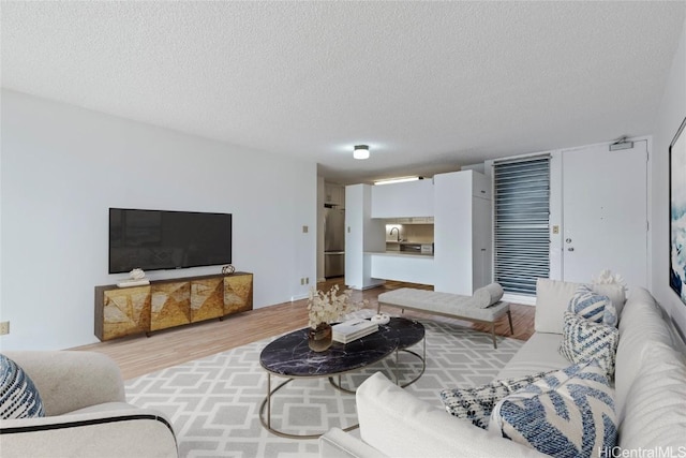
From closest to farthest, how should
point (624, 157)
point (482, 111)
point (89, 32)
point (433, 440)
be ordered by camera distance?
point (433, 440) → point (89, 32) → point (482, 111) → point (624, 157)

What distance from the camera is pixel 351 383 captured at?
2.54 meters

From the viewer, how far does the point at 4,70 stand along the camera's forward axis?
254 centimetres

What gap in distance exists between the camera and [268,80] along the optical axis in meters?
2.65

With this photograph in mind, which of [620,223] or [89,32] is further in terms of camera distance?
[620,223]

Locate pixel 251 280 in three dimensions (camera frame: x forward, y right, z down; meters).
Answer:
(4.48, -1.30, 0.73)

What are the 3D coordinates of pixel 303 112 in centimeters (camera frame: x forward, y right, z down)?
(335, -42, -124)

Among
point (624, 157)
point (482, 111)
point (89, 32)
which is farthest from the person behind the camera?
point (624, 157)

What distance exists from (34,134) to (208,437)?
3288 mm

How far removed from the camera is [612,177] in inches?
179

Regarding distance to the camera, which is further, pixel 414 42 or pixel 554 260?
pixel 554 260

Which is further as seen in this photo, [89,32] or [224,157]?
[224,157]

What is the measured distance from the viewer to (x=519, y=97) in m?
2.98

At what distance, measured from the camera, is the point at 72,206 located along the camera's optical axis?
10.8 feet

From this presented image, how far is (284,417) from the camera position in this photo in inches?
80.9

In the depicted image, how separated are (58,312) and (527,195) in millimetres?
6531

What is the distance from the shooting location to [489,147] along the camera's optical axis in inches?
191

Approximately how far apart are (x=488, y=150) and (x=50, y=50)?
17.2ft

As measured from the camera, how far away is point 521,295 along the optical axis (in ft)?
17.7

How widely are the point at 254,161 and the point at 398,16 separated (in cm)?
353

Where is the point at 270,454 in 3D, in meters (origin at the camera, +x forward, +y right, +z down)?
(1.71, -0.39, 1.22)

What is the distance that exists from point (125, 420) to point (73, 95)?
3321mm

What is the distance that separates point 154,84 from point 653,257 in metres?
5.91
